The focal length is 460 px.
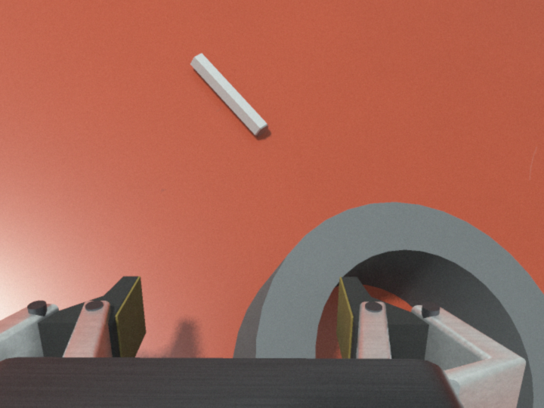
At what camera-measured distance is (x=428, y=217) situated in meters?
0.17

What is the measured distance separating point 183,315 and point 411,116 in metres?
0.16

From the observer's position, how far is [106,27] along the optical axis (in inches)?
9.14

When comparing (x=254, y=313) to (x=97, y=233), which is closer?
(x=254, y=313)

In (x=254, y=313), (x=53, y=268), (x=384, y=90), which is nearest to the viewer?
(x=254, y=313)

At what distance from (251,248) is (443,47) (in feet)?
0.61

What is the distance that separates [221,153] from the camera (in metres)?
0.22

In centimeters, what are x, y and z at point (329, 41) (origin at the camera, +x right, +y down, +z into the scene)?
(3.3, -9.4, 26.4)

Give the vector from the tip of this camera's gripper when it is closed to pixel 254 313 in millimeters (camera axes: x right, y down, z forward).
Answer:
(4, 5, 12)

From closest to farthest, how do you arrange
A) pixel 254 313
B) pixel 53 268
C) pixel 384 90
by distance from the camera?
pixel 254 313
pixel 53 268
pixel 384 90

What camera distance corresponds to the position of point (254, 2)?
26.3 cm

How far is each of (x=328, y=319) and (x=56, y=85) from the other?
164 millimetres

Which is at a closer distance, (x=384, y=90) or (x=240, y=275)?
(x=240, y=275)

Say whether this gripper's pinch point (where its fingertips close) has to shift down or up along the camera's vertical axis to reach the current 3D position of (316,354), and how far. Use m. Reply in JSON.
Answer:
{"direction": "down", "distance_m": 0.030}

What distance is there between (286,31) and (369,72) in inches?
2.07

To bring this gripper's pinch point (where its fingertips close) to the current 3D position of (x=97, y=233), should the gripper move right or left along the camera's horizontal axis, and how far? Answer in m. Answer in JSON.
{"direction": "left", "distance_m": 0.062}

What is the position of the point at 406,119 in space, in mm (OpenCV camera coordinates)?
(74, -47, 252)

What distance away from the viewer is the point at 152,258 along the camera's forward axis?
189mm

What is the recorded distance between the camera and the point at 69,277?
0.584 ft

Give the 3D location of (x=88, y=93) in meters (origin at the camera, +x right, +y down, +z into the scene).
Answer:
(-0.086, -0.052, 0.214)

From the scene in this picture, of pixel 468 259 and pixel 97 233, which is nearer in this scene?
pixel 468 259

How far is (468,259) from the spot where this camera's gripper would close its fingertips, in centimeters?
8.5

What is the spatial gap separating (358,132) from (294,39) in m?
0.07

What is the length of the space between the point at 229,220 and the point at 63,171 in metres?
0.07

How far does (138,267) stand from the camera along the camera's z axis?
18.6cm

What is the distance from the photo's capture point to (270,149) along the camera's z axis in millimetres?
224

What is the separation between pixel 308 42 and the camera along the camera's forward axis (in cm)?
26.0
